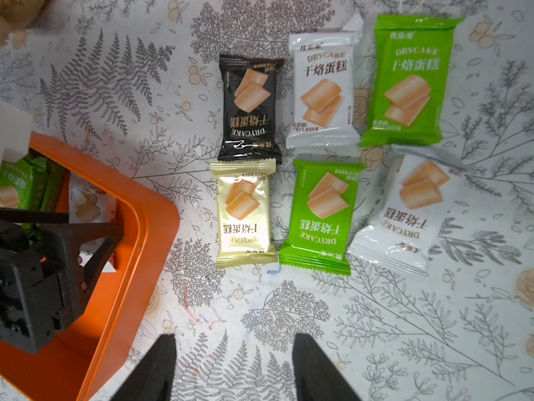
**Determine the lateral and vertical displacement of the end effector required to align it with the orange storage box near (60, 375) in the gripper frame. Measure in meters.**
In the gripper's own frame, pointing the fingers straight at the orange storage box near (60, 375) calls for a shift of 0.165 meters to the left and 0.144 meters down.

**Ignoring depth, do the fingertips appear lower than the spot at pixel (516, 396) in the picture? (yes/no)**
No.

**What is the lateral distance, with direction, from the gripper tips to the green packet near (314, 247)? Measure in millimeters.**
My estimate is 61 millimeters to the right.

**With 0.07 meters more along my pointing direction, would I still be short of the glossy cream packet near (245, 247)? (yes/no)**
yes

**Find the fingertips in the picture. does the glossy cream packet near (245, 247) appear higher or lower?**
The glossy cream packet near (245, 247) is higher in the picture.

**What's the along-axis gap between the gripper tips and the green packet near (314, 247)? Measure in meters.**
I'd say 0.092 meters.

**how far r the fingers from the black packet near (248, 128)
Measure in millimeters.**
Estimated at 149 millimeters.

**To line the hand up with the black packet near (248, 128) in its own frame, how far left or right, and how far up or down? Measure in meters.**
Aligning the claw with the black packet near (248, 128) in the end effector's frame takes 0.010 meters to the right and 0.057 meters up.

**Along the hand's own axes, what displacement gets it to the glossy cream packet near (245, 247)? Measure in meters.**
Move 0.008 meters to the right, 0.027 meters down and 0.103 meters forward.

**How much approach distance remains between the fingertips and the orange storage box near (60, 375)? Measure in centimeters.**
7.3 centimeters along the approach axis.

